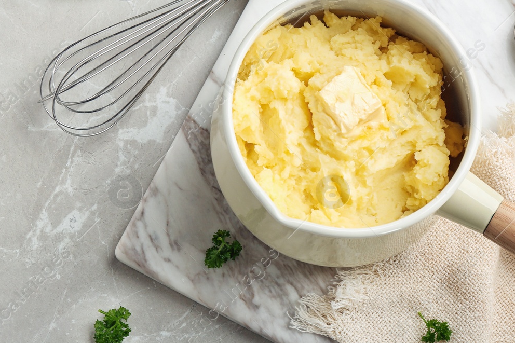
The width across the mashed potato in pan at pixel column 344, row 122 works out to 0.150 m.
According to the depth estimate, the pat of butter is 0.529 m from the camera.
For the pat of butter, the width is 0.036 m.
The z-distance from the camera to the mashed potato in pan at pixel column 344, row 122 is 0.525 m.
